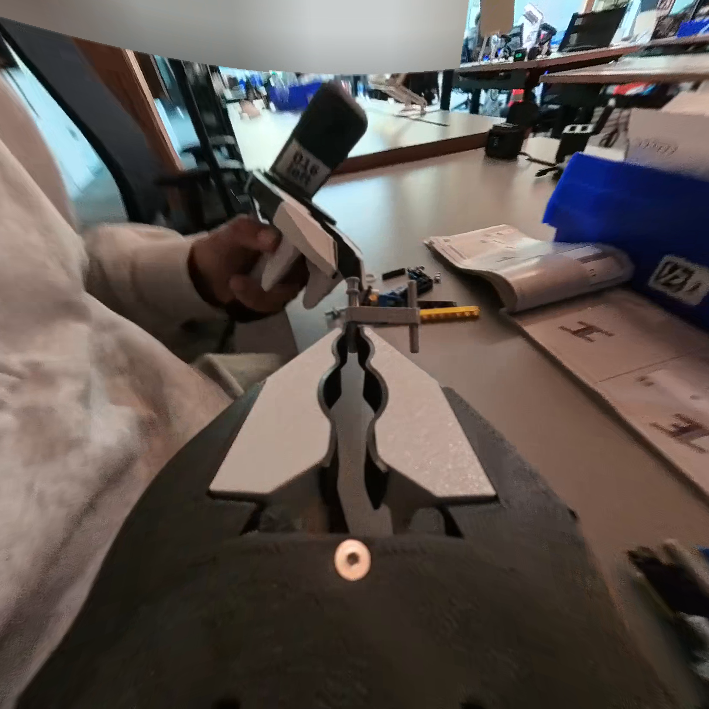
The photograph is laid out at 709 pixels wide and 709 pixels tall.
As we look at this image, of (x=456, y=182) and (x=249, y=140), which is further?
(x=249, y=140)

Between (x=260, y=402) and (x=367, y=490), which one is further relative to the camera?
(x=367, y=490)

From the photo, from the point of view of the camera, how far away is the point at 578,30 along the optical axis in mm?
2464

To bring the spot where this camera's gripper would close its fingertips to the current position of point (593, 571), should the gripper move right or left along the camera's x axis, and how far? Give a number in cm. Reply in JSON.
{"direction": "right", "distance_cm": 4.2}

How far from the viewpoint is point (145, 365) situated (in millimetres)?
185

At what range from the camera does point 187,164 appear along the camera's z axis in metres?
2.243

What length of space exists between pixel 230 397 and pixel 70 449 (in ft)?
0.407

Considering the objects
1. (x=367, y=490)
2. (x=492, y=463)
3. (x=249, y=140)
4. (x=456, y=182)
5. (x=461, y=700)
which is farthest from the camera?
(x=249, y=140)

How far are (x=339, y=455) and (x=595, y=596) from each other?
0.161m

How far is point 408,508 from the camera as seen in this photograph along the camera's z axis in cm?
7.0

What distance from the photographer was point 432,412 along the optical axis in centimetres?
8.5

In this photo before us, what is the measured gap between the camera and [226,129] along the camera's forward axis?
147.1cm

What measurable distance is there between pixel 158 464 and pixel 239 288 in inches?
5.69

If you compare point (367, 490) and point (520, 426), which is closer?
point (367, 490)

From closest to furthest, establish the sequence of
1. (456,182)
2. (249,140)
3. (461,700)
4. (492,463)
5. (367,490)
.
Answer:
(461,700)
(492,463)
(367,490)
(456,182)
(249,140)

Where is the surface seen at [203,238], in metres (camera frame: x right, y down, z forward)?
(-0.131, -0.100, 0.257)

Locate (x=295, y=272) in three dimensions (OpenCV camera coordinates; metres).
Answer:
(-0.050, -0.069, 0.251)

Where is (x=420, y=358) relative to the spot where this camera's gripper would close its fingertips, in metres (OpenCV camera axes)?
(0.057, 0.018, 0.104)

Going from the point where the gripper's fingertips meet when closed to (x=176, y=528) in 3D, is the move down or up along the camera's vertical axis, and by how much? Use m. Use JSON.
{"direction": "down", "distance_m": 0.048}

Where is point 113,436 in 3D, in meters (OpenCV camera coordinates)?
(-0.111, 0.038, 0.137)

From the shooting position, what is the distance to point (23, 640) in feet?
0.289

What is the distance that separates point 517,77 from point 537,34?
4086mm

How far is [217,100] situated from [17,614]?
2.326 metres

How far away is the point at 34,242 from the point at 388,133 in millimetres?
961

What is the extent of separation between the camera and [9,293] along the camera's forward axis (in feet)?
0.431

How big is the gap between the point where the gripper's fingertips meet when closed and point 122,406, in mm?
136

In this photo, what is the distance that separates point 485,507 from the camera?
6.2cm
